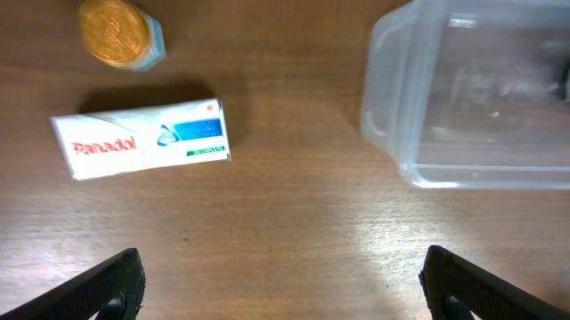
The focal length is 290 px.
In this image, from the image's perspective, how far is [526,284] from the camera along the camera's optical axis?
0.38 meters

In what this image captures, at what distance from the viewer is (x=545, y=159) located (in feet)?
1.06

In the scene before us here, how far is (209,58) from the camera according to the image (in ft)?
0.78

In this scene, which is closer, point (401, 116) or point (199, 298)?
point (401, 116)

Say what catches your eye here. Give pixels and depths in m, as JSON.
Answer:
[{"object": "gold-lidded jar", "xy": [120, 33], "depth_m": 0.177}, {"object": "box", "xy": [142, 140], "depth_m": 0.220}]

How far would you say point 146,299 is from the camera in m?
0.29

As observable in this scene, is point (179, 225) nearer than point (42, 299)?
No

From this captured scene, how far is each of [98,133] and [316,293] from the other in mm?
269

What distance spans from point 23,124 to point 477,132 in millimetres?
415

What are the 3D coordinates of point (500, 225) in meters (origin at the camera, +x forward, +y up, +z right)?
(0.340, -0.077, 0.254)

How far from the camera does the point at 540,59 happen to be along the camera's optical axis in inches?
11.22

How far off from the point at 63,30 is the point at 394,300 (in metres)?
0.42

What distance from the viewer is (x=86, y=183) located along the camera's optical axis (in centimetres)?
25.2

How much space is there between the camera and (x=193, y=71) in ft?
0.78

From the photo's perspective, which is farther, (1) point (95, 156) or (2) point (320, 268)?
(2) point (320, 268)

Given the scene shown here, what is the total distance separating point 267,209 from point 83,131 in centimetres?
16.7

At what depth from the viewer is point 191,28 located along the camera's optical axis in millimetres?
230

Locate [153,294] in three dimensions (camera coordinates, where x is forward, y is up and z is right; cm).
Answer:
(29.3, -13.7, -13.5)
